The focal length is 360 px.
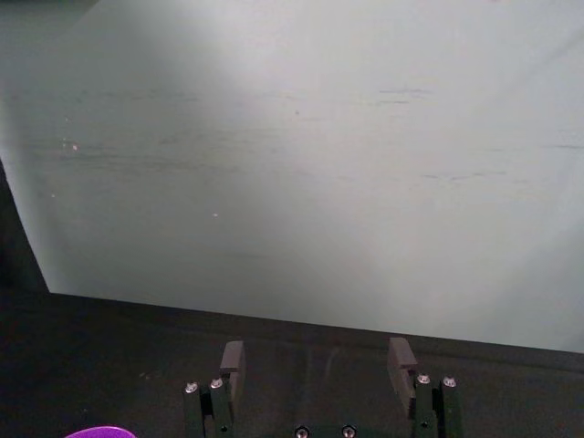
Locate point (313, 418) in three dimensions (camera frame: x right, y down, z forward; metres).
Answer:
(0.020, 0.181, 0.325)

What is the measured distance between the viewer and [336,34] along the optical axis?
597 mm

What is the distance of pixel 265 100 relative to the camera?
656 millimetres

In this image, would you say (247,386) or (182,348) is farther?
(182,348)

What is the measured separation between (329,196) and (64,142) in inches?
22.94

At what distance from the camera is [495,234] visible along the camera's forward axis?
2.131 feet

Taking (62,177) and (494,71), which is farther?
(62,177)

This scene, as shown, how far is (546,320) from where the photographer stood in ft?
2.24

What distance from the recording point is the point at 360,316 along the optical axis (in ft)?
2.48

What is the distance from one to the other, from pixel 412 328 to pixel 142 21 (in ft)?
2.62

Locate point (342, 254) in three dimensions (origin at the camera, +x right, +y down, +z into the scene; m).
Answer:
(0.103, 0.069, 0.719)

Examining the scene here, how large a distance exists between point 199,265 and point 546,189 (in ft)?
2.24

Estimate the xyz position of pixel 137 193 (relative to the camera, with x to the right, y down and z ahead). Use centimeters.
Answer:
(-33.1, -5.5, 76.9)

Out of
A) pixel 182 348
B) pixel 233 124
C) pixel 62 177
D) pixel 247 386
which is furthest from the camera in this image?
pixel 62 177

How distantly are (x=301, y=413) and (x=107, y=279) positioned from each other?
27.74 inches

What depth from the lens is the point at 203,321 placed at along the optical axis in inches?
17.42

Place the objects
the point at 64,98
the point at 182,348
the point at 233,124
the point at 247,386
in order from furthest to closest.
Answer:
the point at 64,98 > the point at 233,124 > the point at 182,348 > the point at 247,386

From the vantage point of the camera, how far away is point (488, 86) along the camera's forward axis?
57.5 cm

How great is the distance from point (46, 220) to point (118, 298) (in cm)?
24.9

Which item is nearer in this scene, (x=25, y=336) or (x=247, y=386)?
(x=247, y=386)

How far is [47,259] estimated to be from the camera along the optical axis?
2.907ft

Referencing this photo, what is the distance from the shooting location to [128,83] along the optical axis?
2.296 feet

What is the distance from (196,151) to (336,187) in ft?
0.93
